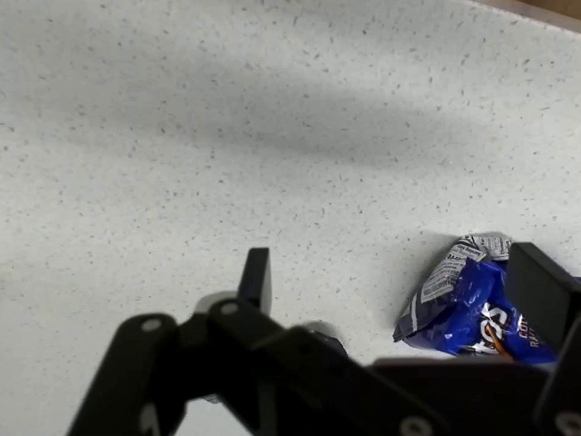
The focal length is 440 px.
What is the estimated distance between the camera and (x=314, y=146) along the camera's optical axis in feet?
0.80

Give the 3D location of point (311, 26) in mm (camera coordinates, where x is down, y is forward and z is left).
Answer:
(-87, 201, -10)

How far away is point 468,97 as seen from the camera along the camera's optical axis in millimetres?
222

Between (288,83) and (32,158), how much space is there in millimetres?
150

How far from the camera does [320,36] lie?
0.20 m

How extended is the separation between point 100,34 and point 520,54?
19.7 cm

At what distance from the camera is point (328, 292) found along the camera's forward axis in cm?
32.8

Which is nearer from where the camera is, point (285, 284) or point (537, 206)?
point (537, 206)

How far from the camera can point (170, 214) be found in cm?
27.8

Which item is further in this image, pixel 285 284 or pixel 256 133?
pixel 285 284

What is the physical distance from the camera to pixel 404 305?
0.34 meters

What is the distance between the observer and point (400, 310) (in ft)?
1.12

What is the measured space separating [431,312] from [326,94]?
0.511ft

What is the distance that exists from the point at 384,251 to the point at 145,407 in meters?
0.23

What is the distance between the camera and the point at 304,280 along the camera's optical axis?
0.32m

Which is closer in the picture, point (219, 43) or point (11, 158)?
point (219, 43)

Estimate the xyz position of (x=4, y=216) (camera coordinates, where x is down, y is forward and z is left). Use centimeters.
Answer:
(-0.1, 28.0, 17.7)
